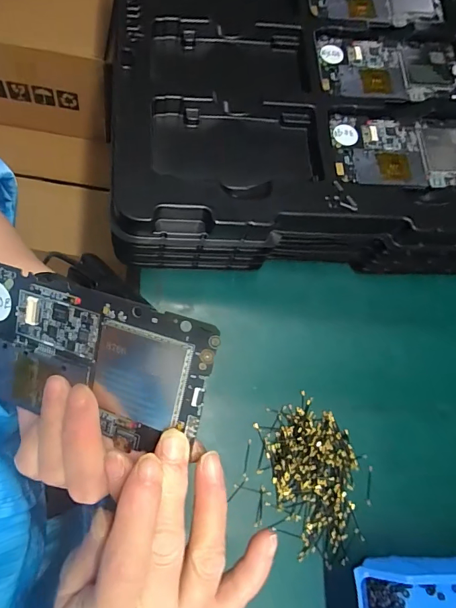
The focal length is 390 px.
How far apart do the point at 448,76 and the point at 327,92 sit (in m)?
0.12

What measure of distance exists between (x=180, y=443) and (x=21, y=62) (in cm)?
86.5

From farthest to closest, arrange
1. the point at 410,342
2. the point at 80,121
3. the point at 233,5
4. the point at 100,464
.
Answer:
the point at 80,121 → the point at 233,5 → the point at 410,342 → the point at 100,464

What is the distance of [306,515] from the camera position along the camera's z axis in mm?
299

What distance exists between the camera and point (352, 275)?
0.37 m

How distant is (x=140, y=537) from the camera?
0.460ft

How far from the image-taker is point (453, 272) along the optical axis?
0.39 m

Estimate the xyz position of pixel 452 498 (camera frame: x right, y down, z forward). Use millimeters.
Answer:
(165, 149, 332)

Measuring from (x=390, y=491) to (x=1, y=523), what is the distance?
27.5 cm

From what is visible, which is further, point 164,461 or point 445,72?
point 445,72

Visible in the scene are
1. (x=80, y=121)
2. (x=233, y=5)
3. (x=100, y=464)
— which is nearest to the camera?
(x=100, y=464)

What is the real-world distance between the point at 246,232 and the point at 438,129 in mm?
194

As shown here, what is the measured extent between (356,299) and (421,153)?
0.13 metres

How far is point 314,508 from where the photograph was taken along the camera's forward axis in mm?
302

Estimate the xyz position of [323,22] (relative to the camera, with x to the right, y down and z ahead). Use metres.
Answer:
(0.078, -0.246, 0.371)

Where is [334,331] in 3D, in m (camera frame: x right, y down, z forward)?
(0.085, 0.025, 0.352)

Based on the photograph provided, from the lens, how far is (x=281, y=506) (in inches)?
11.68

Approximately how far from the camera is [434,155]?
1.166 feet

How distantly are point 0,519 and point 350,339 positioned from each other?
0.940 feet

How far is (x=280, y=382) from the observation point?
0.33 m

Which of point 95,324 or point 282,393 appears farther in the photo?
point 282,393

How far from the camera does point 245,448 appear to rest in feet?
0.99

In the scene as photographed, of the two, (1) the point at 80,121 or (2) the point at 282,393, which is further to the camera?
(1) the point at 80,121
